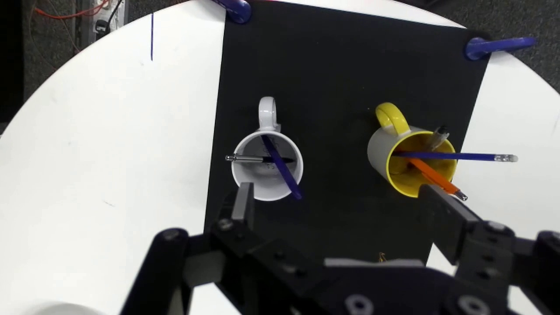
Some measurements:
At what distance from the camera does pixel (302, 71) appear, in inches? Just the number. 17.5
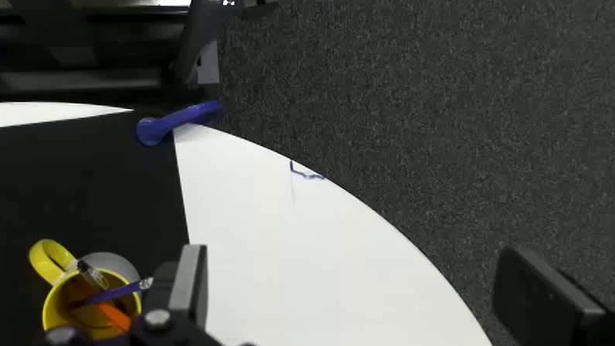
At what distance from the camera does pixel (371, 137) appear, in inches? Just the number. 56.2
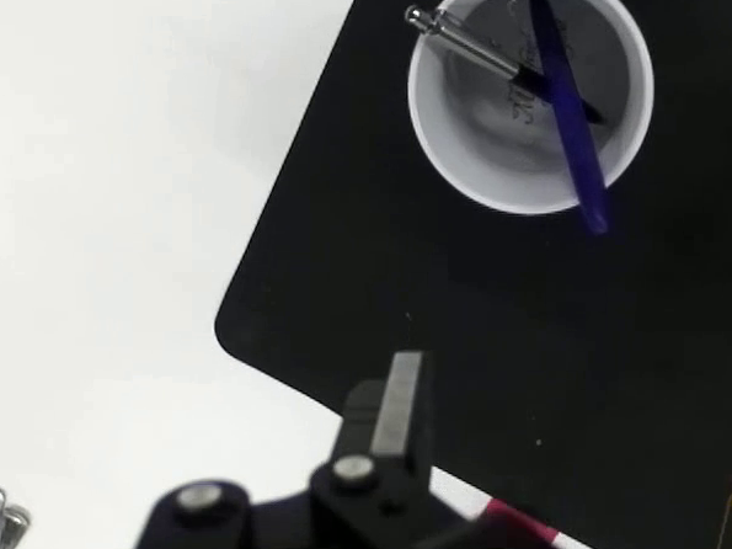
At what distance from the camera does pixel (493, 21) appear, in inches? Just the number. 14.9
